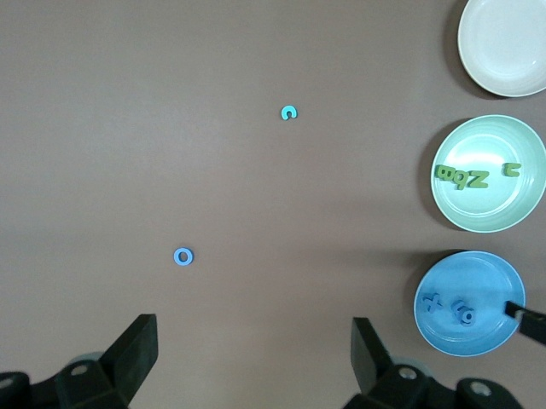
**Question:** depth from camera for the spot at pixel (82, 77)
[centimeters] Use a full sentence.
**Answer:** Relative to the camera, the spot at pixel (82, 77) sits at a depth of 55.0 cm.

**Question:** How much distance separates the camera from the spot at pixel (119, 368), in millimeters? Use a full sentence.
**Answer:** The range from the camera to the spot at pixel (119, 368) is 116 mm.

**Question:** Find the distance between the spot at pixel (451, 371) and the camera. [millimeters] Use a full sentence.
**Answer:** Relative to the camera, the spot at pixel (451, 371) sits at a depth of 626 mm.

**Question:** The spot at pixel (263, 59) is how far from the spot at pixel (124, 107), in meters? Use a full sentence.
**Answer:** As the crow flies, the spot at pixel (124, 107) to the spot at pixel (263, 59) is 0.247 m.

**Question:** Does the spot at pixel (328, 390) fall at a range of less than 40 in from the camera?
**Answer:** yes

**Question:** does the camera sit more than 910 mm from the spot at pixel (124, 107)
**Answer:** no

